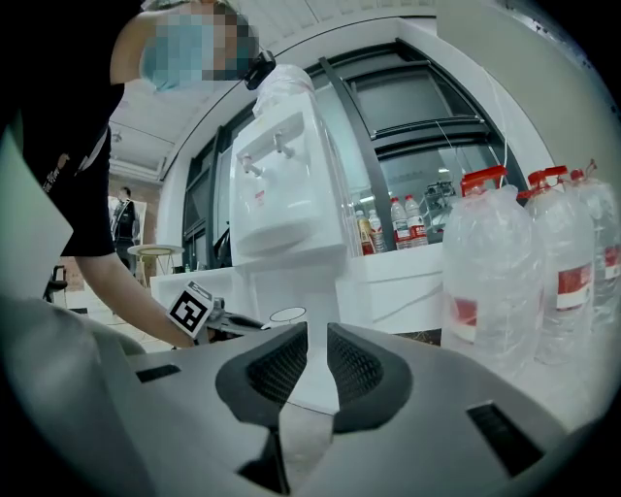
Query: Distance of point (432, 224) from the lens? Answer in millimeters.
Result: 711 mm.
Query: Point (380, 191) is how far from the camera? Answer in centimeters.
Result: 76.6 cm.
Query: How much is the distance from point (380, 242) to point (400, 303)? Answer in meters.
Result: 0.347 m.
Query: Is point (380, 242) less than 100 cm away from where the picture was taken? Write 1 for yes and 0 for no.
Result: 1
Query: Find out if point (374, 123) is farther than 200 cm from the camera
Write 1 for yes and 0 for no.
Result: 0
